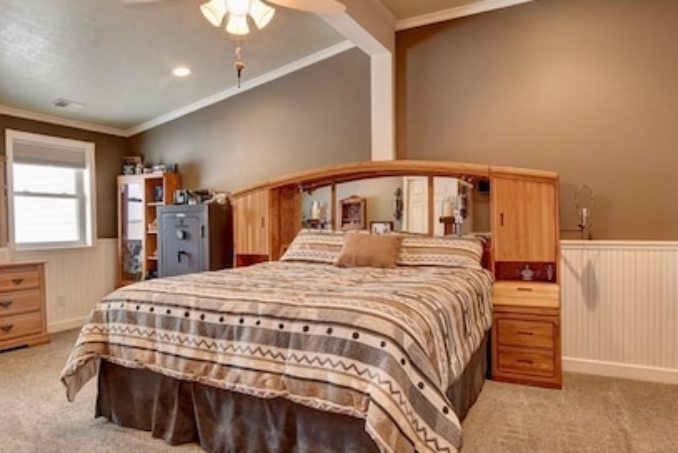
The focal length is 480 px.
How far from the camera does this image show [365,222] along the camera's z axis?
444 cm

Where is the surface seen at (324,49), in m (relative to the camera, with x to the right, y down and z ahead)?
(-0.15, -1.75, 4.74)

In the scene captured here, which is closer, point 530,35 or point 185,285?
point 185,285

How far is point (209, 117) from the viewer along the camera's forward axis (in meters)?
5.60

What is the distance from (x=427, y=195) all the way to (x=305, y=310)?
2.35m

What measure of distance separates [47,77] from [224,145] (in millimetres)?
1842

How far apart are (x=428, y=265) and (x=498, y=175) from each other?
0.93 m

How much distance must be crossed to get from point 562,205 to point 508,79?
3.73 ft

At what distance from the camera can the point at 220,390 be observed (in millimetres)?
2365

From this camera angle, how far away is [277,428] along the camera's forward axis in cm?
221

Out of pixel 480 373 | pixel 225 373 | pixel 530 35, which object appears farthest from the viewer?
pixel 530 35

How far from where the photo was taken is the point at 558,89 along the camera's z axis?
387cm

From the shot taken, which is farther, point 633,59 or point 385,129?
point 385,129

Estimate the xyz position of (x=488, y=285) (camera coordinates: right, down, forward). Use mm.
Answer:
(1090, 434, 3529)

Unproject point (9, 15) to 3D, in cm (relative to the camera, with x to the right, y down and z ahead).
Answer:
(-227, -145, 322)

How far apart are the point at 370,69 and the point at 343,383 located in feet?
11.1

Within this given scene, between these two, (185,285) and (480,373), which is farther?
(480,373)

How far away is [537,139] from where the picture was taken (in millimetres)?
3966

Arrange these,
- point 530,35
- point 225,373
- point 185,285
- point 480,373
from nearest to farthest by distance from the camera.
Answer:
point 225,373
point 185,285
point 480,373
point 530,35

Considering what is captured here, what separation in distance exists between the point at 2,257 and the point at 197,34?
9.77ft

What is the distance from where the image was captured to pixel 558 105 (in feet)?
12.7

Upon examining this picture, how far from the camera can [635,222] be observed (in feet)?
12.0

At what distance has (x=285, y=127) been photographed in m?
5.09
